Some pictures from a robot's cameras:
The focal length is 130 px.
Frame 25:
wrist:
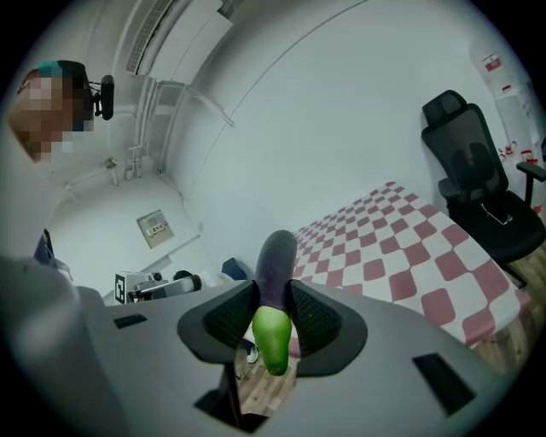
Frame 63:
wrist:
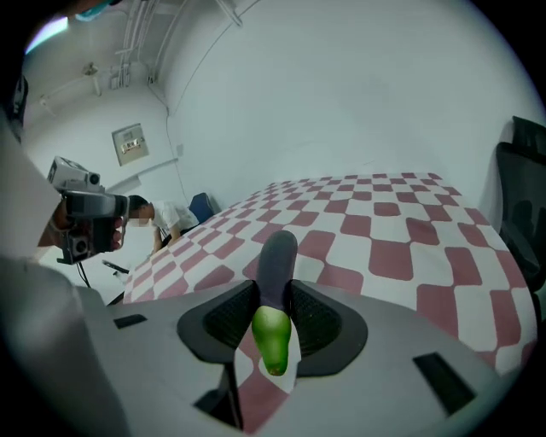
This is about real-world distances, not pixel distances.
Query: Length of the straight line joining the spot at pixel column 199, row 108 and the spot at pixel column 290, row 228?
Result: 166.2 centimetres
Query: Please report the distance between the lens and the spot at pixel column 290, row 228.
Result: 35.5 centimetres
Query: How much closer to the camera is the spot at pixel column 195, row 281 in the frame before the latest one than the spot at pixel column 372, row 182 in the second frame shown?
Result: 28.5 centimetres
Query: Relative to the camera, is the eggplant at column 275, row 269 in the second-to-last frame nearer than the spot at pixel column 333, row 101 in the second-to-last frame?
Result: yep
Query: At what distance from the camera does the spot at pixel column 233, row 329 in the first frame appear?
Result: 7.5 centimetres
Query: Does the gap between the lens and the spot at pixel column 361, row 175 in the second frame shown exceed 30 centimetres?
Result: yep
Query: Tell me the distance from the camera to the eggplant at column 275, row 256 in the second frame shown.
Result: 11.0 centimetres
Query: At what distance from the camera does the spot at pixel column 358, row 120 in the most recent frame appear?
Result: 45.5 centimetres
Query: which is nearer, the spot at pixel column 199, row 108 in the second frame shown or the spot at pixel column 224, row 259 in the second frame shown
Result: the spot at pixel column 224, row 259 in the second frame shown
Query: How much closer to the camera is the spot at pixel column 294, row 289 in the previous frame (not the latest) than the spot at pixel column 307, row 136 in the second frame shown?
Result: 55.0 centimetres
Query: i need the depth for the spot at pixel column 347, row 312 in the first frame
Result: 5.5 centimetres
